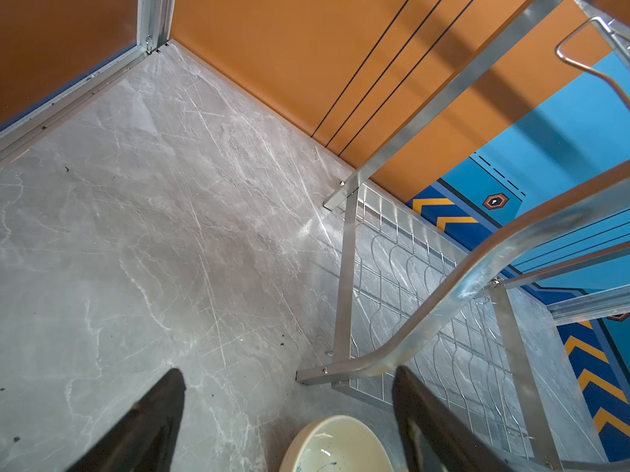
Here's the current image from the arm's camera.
the spot at (315, 299) camera distance	368 mm
the spot at (93, 107) range from camera	301 mm
more remote of the steel dish rack at (432, 306) and the cream-white bowl at (333, 445)	the cream-white bowl
range to the spot at (416, 281)	512 mm
the spot at (355, 77) depth value	477 mm
sensor-to-spot at (83, 365) distance	203 mm
